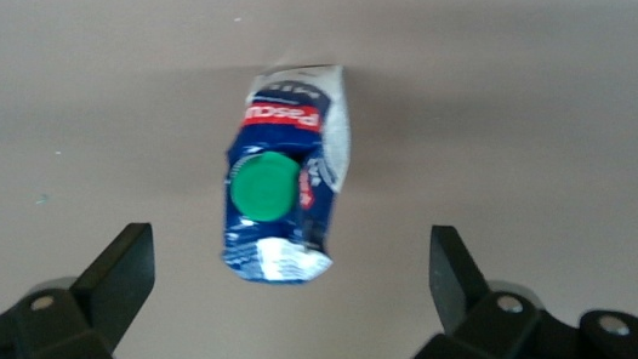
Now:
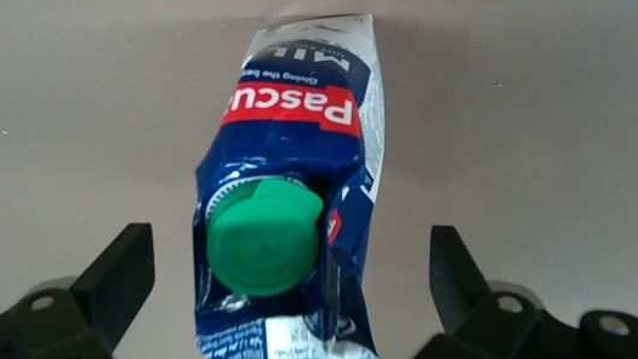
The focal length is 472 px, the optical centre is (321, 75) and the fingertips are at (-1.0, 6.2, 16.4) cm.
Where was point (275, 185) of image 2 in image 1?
[271, 156]
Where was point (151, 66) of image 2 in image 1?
[175, 101]
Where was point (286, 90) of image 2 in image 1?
[279, 107]
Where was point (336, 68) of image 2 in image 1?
[308, 97]
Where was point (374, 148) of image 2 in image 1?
[339, 159]
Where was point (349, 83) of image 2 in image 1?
[317, 105]
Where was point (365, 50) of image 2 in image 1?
[332, 88]
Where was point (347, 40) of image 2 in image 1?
[318, 81]
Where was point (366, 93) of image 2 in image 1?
[331, 117]
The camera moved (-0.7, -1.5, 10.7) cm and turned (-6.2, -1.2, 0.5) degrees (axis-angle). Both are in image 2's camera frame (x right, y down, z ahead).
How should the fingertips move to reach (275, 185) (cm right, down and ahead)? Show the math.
Match in image 1: (271, 156)
Lens distortion: small
Corrected for the turn = (271, 156) rotated by (6.2, 1.2, -0.5) degrees = (282, 104)
Parallax in y = 104 - 185 = -81 px
Pixels from centre = 104 - 75 = 29 px
Depth = (focal length * move down - pixels from centre * move ahead) / parallax = (472 * (-1.5) - 29 * 10.7) / (-81) = (-708 - 310.3) / (-81) = -1018.3 / (-81) = 12.6 cm
Right of the camera = (x - centre x) * depth / focal length = (275 - 321) * 12.6 / 472 = -1.2 cm
Down from the camera = (y - centre y) * depth / focal length = (185 - 75) * 12.6 / 472 = 2.9 cm
Offset = (right, down, depth) - fingertips = (-1.2, 2.9, 12.6) - (-1.0, 6.2, 16.4) = (-0.2, -3.3, -3.8) cm
Between the fingers? no
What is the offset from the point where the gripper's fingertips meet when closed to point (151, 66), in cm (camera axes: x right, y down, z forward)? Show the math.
Match in image 1: (175, 101)
Lens distortion: small
Corrected for the turn = (175, 101) rotated by (6.2, 1.2, -0.5) degrees = (186, 51)
Parallax in x = 186 - 151 = 35 px
Pixels from centre = 186 - 321 = -135 px
Depth = (focal length * move right - pixels from centre * move ahead) / parallax = (472 * (-0.7) - (-135) * 10.7) / 35 = (-330.4 - (-1444.5)) / 35 = 1114.1 / 35 = 31.8 cm
Right of the camera = (x - centre x) * depth / focal length = (151 - 321) * 31.8 / 472 = -11.5 cm
Down from the camera = (y - centre y) * depth / focal length = (66 - 75) * 31.8 / 472 = -0.6 cm
Offset = (right, down, depth) - fingertips = (-11.5, -0.6, 31.8) - (-1.0, 6.2, 16.4) = (-10.5, -6.8, 15.4) cm
Between the fingers? no
